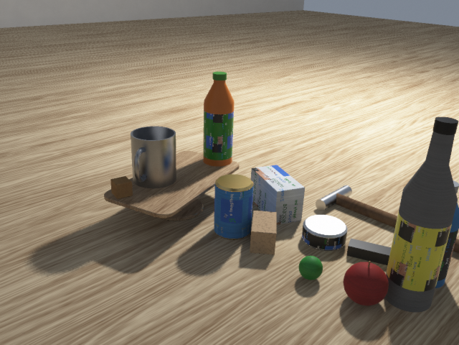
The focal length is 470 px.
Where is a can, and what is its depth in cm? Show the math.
Position in the image: (324, 232)
Edge pixels: (302, 229), (346, 236)
Size in pixels = √((346 - 302)² + (236 - 229)²) = 45 px
Actual size ≈ 8.1 cm
Depth = focal length · actual size / size in pixels = 470 · 8.1 / 45 = 84.6 cm
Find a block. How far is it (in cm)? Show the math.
Position in the image: (121, 187)
Edge pixels: (119, 177), (123, 197)
Size in pixels = √((123 - 119)² + (197 - 177)²) = 20 px
Actual size ≈ 3.7 cm
Depth = focal length · actual size / size in pixels = 470 · 3.7 / 20 = 87.0 cm
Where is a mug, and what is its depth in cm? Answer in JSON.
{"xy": [153, 157], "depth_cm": 91.7}
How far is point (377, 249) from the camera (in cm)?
86.1
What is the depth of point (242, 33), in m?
3.739
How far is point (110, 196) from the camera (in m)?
0.905
